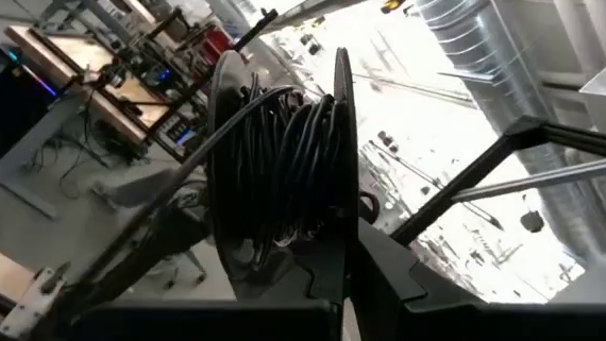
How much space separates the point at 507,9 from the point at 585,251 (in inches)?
94.52

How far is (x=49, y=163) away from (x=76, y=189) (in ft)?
0.794

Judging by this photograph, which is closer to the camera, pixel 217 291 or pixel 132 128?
pixel 132 128

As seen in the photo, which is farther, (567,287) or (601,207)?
(567,287)

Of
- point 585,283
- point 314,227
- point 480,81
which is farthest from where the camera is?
point 585,283

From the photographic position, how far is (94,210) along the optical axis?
237.4cm

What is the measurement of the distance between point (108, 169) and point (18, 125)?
99.1cm

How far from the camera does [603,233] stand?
296.7 cm

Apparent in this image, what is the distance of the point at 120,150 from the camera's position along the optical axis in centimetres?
310.4

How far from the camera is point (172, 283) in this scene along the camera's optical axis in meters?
2.723

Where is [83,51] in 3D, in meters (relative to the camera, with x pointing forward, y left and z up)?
(2.117, 1.338, 0.726)

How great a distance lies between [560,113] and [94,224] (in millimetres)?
3642

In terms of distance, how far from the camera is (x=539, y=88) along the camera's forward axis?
8.775ft

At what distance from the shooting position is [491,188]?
2.233 ft

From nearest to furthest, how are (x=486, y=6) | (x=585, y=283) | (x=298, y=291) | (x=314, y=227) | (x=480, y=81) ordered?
1. (x=298, y=291)
2. (x=314, y=227)
3. (x=486, y=6)
4. (x=480, y=81)
5. (x=585, y=283)

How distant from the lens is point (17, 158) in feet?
6.401

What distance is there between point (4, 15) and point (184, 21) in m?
1.603

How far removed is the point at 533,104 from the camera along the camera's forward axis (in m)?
2.688

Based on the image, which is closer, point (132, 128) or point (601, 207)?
point (132, 128)

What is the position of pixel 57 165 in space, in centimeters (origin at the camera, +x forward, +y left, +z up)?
(239.8, 169.3, 3.6)

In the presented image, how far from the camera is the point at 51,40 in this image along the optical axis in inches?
73.58

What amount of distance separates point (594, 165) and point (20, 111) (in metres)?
2.482

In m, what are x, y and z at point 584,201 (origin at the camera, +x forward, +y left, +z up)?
(2.955, -2.491, -0.273)
